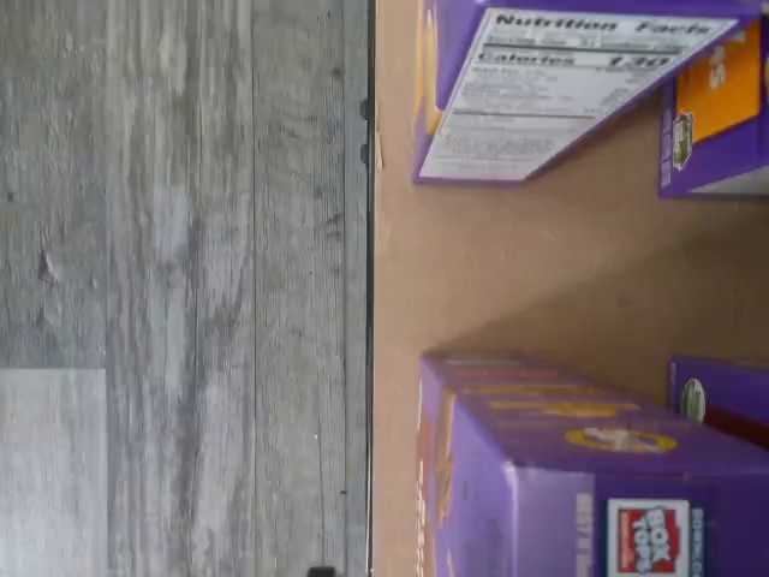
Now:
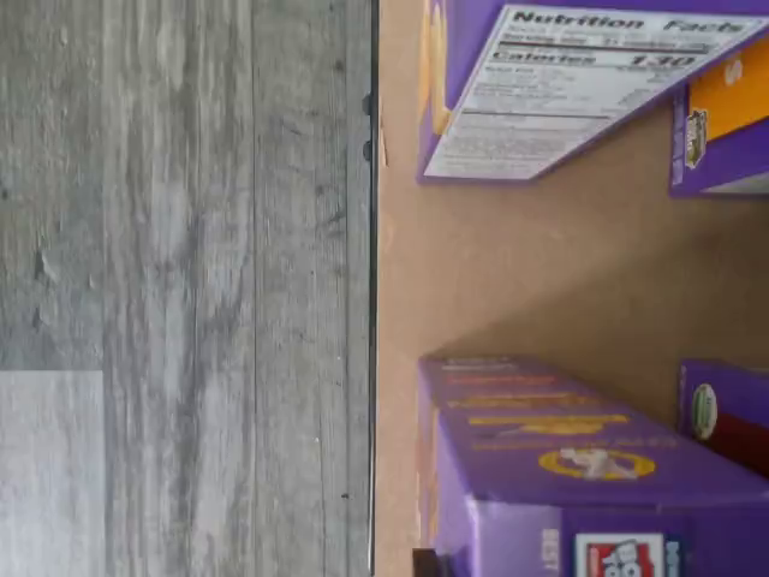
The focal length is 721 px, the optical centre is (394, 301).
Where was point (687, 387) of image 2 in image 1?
[677, 382]
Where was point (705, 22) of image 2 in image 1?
[674, 24]
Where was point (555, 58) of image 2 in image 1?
[537, 59]
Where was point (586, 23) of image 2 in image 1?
[564, 25]
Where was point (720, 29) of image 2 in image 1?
[688, 31]
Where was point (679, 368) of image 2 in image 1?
[669, 365]
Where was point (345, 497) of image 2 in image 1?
[343, 493]
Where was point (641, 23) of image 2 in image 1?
[614, 25]
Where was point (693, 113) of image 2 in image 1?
[680, 116]
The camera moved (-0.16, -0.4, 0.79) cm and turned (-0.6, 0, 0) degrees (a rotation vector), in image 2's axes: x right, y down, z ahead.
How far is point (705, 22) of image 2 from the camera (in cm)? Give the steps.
Same point in image 1: (674, 24)
Lens distortion: small
With the camera's turn undone = (674, 24) rotated by (0.6, 0, 0) degrees = (675, 15)
Shift in x = 675 - 705 = -30 px
Pixels from centre = 675 - 394 = 281 px
Depth = (focal length · move right - pixels from centre · move ahead) / shift = (721 · (-0.16) - 281 · 0.79) / (-30) = (-115.36 - 221.99) / (-30) = -337.35 / (-30) = 11.2 cm
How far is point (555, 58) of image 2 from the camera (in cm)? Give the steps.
Same point in image 1: (537, 59)
Lens distortion: small
With the camera's turn undone = (537, 59) rotated by (0.6, 0, 0) degrees = (538, 51)
Shift in x = 538 - 555 = -17 px
Pixels from centre = 538 - 394 = 144 px
Depth = (focal length · move right - pixels from centre · move ahead) / shift = (721 · (-0.16) - 144 · 0.79) / (-17) = (-115.36 - 113.76) / (-17) = -229.12 / (-17) = 13.5 cm
